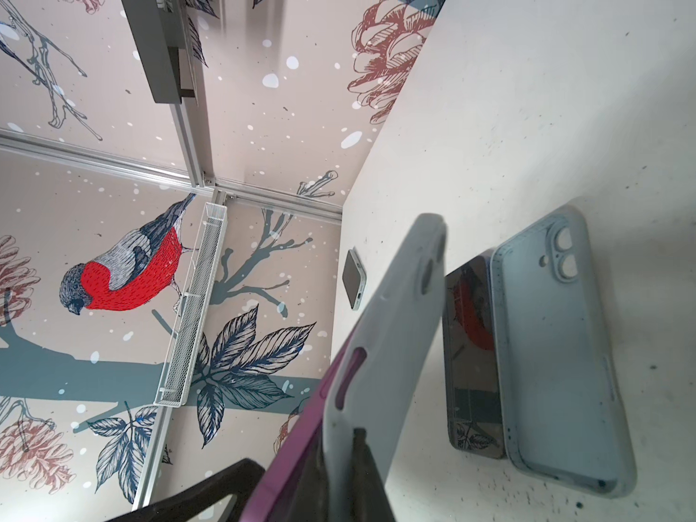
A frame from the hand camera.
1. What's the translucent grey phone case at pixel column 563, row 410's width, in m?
0.074 m.
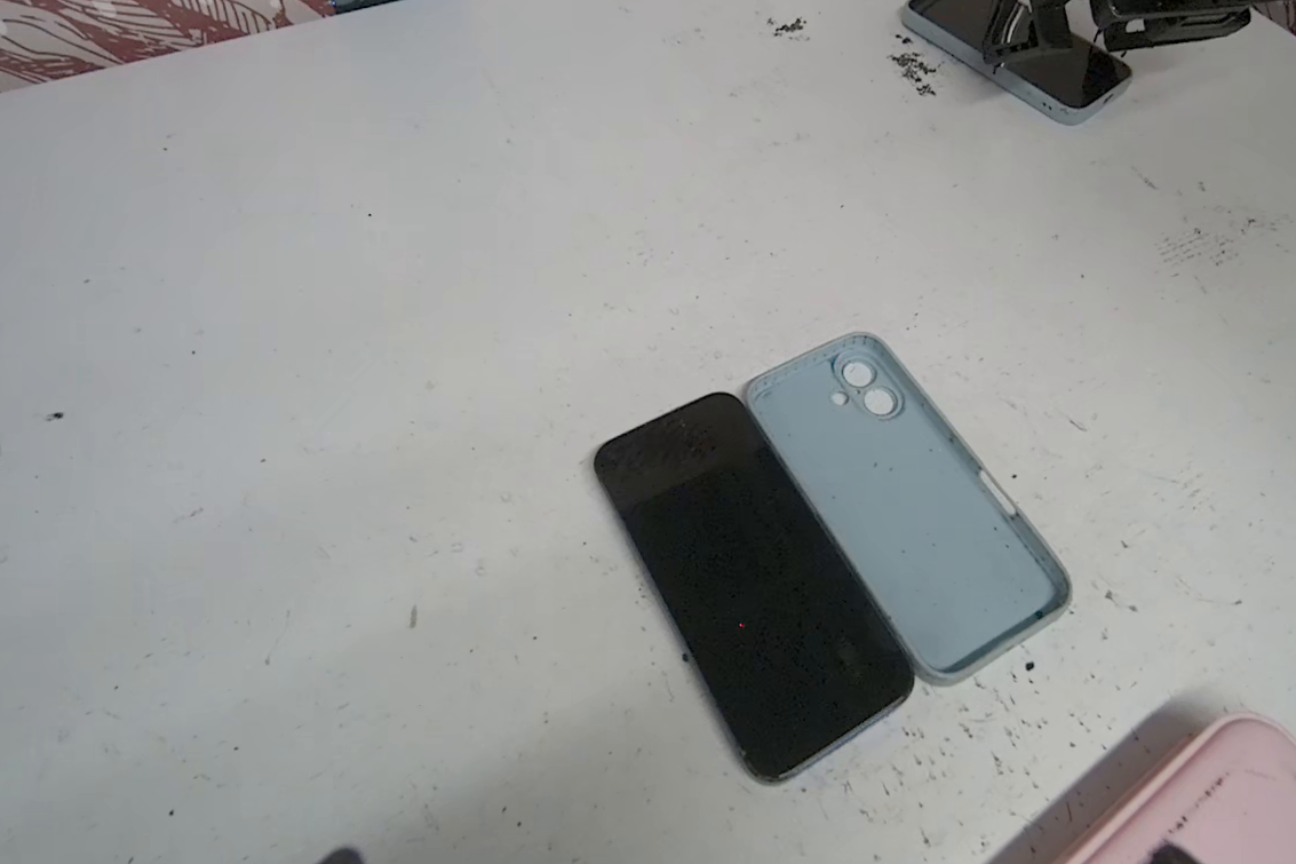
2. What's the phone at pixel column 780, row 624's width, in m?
0.069 m.
